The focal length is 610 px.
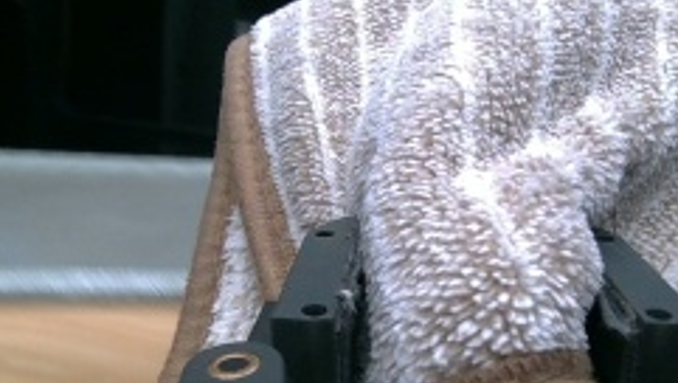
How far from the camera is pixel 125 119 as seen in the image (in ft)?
5.019

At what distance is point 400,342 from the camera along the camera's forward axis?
7.3 cm

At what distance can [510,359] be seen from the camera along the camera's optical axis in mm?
67

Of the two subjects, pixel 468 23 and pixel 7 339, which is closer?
pixel 468 23

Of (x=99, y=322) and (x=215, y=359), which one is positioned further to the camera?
(x=99, y=322)

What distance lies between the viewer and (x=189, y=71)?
1659mm

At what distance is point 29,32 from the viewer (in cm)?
148.9

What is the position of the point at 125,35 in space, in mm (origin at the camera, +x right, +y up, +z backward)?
(-496, 362, -1534)

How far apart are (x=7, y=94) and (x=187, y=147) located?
16.75 inches

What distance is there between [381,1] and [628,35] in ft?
0.157

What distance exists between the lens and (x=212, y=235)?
0.118 meters

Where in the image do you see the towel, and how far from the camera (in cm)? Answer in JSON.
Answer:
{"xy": [488, 192], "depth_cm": 8.3}

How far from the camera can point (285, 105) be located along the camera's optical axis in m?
0.120

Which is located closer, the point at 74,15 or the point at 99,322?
the point at 99,322

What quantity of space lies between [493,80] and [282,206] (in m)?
0.044

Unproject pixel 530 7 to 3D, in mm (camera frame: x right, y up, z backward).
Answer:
(32, 30, -101)

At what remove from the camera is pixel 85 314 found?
66.0 cm

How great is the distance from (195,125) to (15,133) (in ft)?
1.353
